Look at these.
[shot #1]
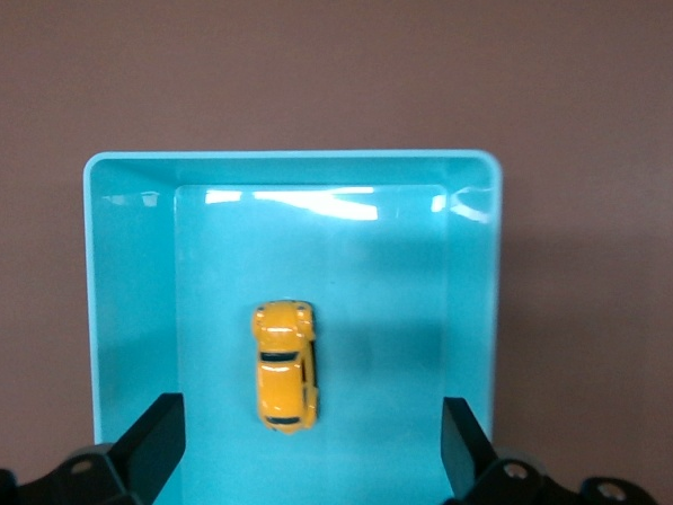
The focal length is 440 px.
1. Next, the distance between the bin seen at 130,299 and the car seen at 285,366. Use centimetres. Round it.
12
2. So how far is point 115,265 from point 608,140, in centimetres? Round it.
38
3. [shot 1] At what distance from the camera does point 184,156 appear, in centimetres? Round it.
26
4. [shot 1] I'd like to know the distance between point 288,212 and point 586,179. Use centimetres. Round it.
24
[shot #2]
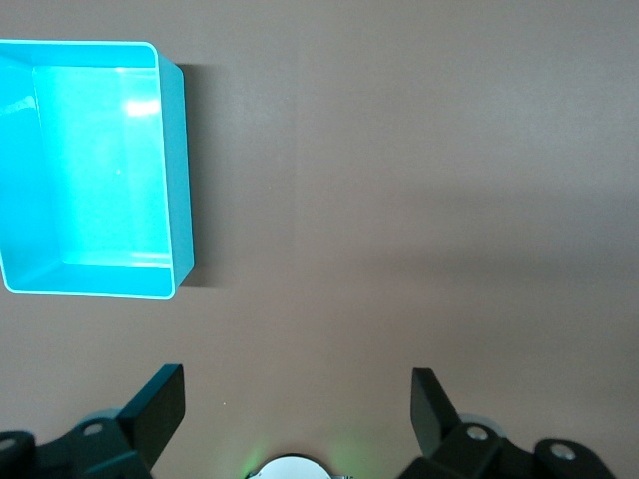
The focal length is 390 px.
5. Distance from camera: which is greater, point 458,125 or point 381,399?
point 381,399
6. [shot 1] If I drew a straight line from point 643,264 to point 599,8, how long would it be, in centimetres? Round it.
20
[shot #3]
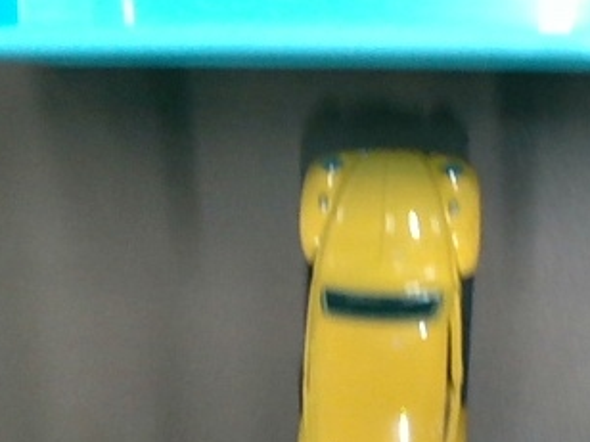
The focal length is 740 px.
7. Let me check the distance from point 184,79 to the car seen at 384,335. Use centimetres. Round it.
10
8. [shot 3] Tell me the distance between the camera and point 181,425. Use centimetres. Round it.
23
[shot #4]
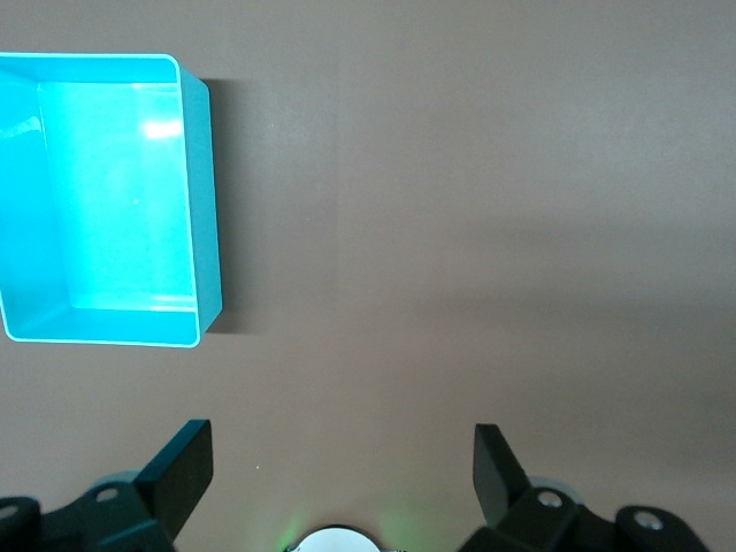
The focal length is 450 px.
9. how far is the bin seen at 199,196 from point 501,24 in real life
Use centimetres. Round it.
42
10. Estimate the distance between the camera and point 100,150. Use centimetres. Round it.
58
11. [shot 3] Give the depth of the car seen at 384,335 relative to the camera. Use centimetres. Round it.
18
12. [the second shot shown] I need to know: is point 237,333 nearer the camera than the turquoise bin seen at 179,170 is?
No
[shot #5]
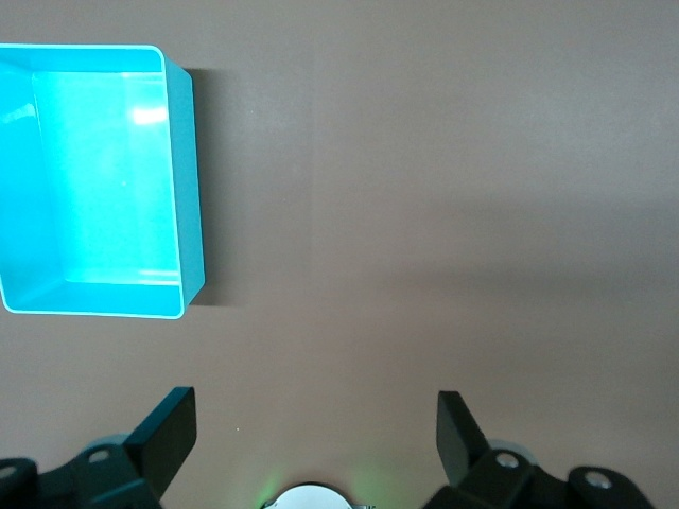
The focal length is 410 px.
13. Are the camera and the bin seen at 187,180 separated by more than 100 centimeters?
No
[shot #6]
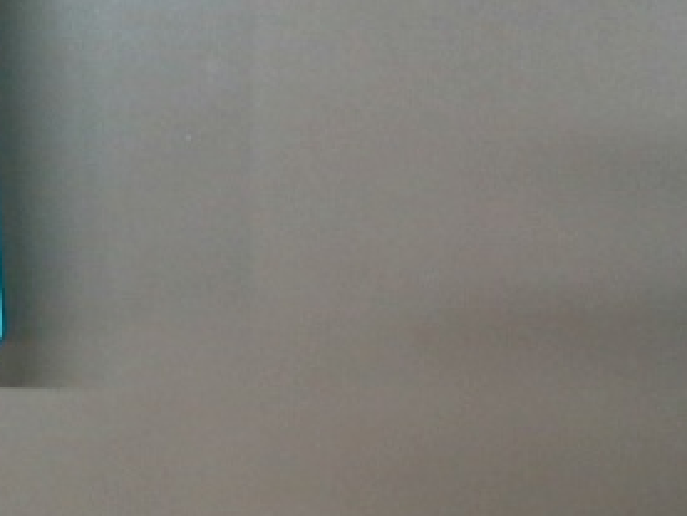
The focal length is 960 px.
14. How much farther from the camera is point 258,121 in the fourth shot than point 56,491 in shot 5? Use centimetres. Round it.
46
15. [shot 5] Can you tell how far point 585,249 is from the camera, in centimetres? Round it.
58
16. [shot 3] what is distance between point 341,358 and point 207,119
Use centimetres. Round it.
8
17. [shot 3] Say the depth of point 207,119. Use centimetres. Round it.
22
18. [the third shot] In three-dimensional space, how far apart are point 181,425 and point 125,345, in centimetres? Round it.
3
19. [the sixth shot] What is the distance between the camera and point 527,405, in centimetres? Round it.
61
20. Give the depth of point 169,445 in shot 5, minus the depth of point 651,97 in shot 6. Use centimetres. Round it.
-44
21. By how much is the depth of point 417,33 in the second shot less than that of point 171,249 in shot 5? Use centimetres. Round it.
8
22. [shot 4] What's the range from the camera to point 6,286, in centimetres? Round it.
54
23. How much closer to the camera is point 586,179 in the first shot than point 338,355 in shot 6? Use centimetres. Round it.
27
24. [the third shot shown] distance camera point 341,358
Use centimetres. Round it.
18
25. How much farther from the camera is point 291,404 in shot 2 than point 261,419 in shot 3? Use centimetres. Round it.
44
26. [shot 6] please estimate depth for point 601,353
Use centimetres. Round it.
61
